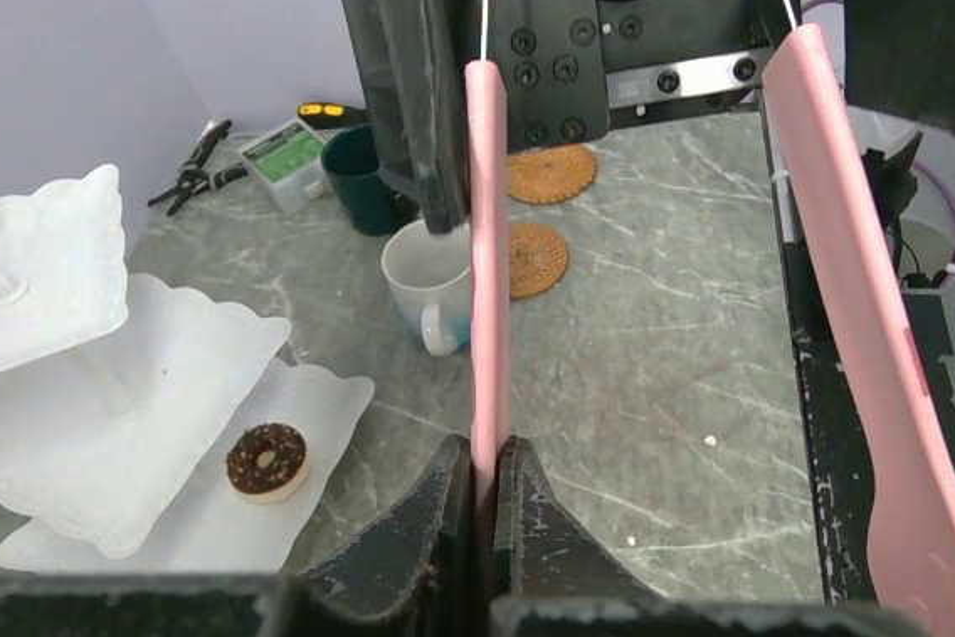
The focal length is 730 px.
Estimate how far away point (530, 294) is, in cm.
70.0
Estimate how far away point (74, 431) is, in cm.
49.8
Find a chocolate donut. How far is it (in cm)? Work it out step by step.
Pixel: (269, 451)
Endpoints: (239, 491), (297, 432)
Span in pixels = sqrt((297 - 239)^2 + (491 - 432)^2) = 83 px
Actual span ≈ 6.5 cm
Depth = focal length * actual span / span in pixels = 730 * 6.5 / 83 = 57.2 cm
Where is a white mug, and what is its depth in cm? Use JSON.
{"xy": [422, 257], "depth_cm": 66.2}
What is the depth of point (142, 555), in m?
0.586
